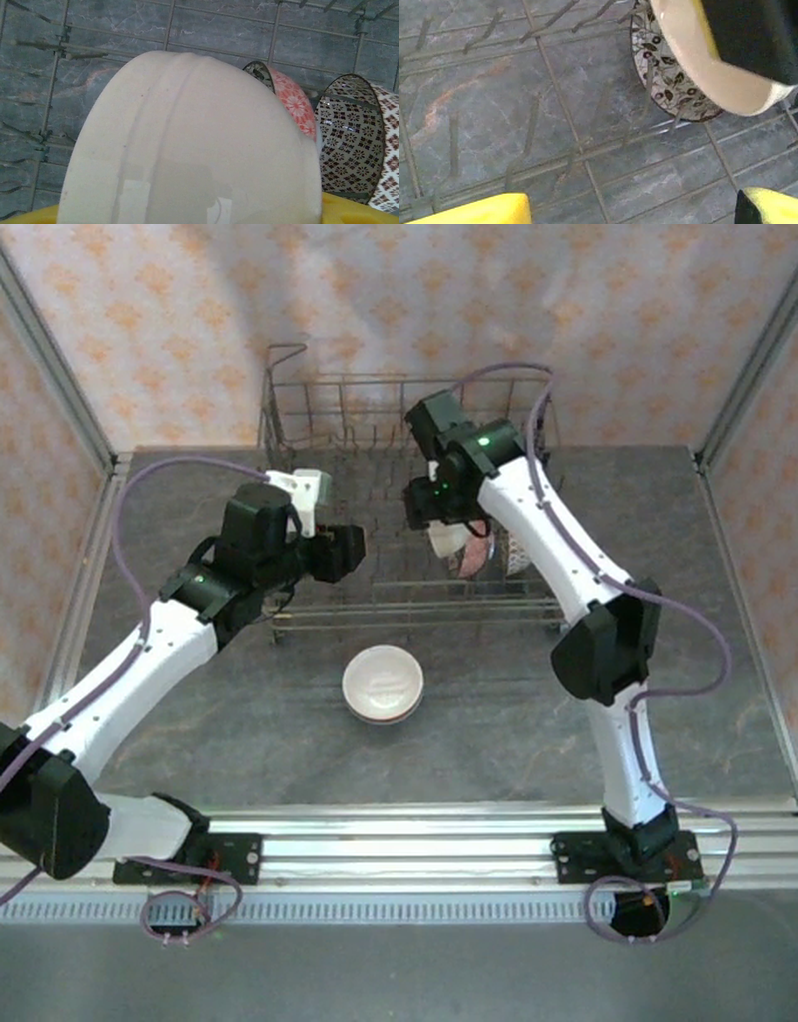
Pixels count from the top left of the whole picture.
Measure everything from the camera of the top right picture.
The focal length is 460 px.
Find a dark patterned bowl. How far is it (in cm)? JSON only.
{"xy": [661, 70], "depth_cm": 38.2}
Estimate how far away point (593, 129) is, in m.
0.376
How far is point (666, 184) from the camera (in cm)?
37.5
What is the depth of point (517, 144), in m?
0.348
